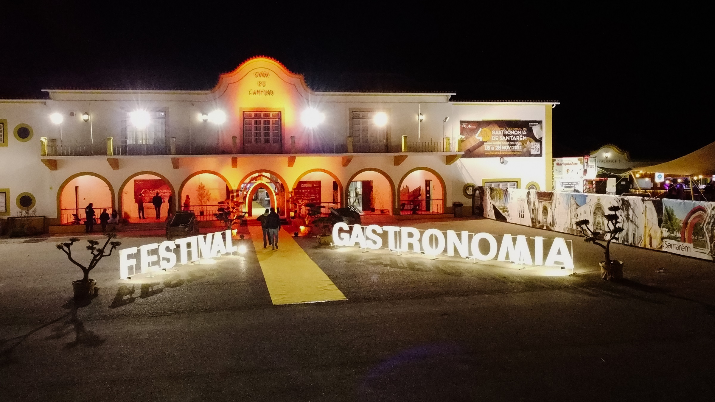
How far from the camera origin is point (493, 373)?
5590mm

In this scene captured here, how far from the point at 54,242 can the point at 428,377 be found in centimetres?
1726

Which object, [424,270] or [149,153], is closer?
[424,270]

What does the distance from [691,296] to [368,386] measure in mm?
6822

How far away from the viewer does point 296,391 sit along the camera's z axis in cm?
523

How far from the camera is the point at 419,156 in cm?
2406

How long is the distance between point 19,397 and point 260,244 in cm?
1152

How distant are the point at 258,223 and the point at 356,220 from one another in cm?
530

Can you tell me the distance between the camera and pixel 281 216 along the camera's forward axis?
79.7 ft

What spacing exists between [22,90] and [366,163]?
643 inches

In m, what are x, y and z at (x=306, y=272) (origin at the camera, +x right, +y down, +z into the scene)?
(-1.21, 1.69, 11.62)

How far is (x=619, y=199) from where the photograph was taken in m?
15.0

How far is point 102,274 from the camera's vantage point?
11531mm

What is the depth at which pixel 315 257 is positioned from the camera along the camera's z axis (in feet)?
44.8

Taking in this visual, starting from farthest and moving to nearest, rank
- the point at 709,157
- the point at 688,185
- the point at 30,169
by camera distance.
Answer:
the point at 688,185, the point at 30,169, the point at 709,157

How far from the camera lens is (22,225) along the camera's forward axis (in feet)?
66.9

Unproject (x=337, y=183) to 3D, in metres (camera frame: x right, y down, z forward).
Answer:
(-1.02, -0.87, 24.81)

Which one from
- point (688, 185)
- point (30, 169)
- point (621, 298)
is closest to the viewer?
point (621, 298)

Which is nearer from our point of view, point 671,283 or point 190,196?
point 671,283

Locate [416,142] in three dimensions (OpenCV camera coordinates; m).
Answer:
(2.89, -2.89, 24.03)

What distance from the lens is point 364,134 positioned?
23812 mm

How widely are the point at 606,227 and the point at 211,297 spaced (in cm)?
1238

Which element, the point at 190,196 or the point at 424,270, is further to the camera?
the point at 190,196
